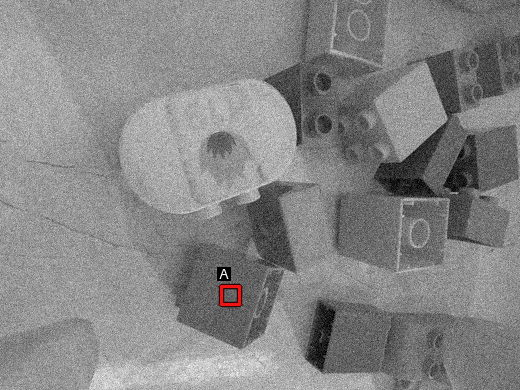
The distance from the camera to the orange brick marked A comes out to 135mm.
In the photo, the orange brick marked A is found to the left of the gripper.
